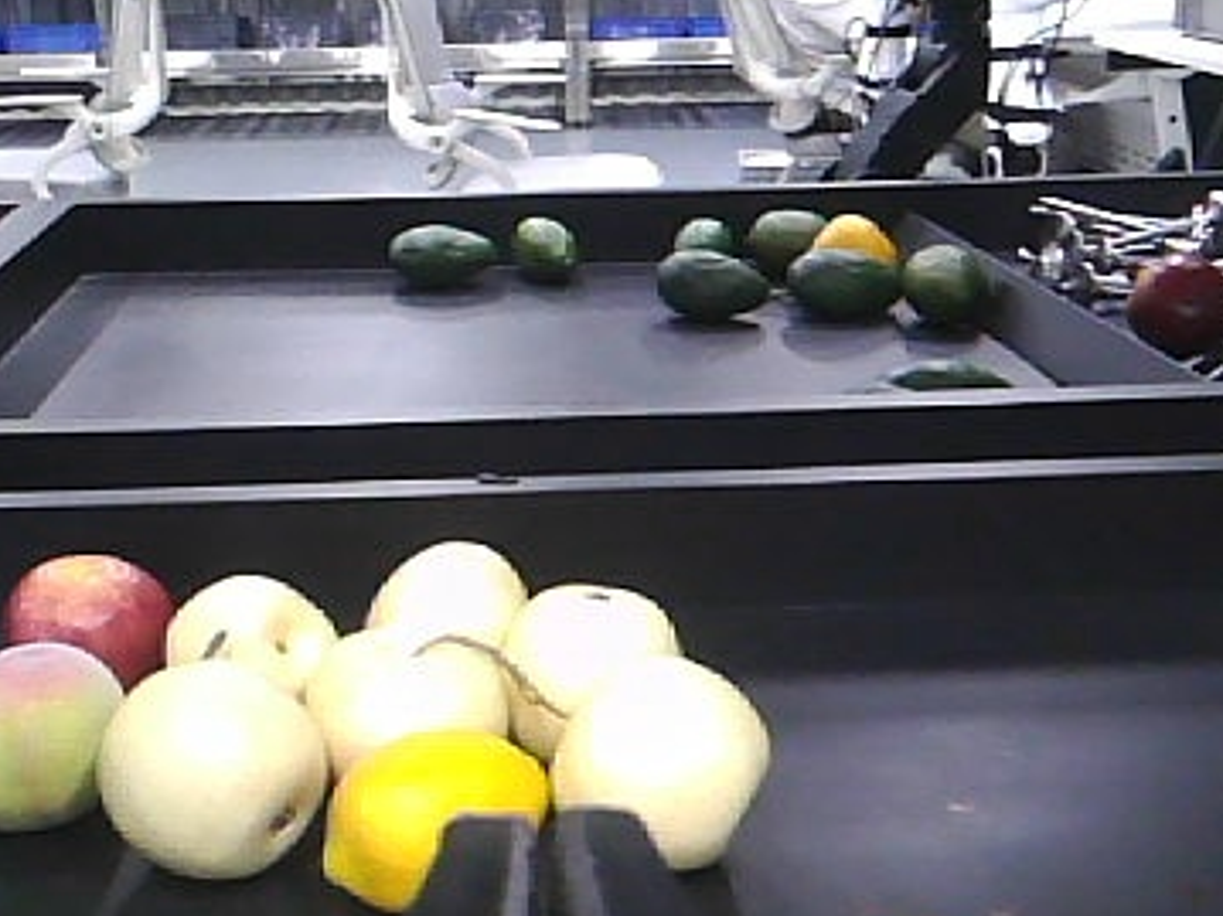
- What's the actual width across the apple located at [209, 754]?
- It measures about 8.3 cm.
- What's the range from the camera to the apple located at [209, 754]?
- I'd estimate 62.4 cm.
